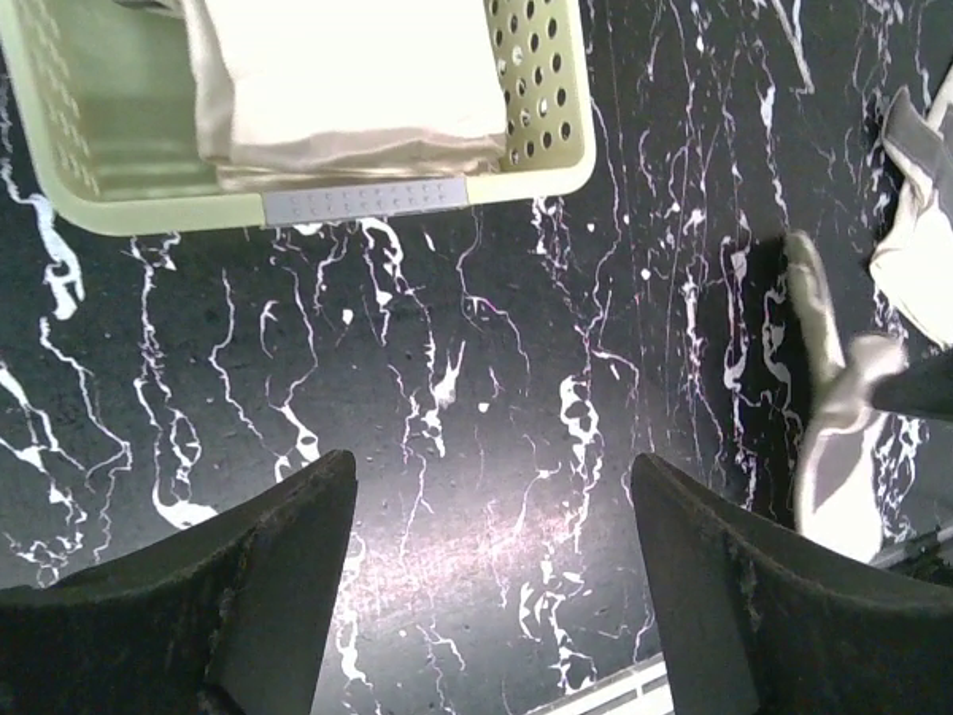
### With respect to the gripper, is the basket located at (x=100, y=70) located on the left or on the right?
Relative to the gripper, the basket located at (x=100, y=70) is on the left.

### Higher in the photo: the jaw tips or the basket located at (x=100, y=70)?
In the photo, the basket located at (x=100, y=70) appears higher than the jaw tips.

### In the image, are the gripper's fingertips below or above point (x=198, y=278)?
The gripper's fingertips appear below point (x=198, y=278) in the image.

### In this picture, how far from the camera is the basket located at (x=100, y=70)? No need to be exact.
The distance between the camera and the basket located at (x=100, y=70) comes out to 0.26 m.

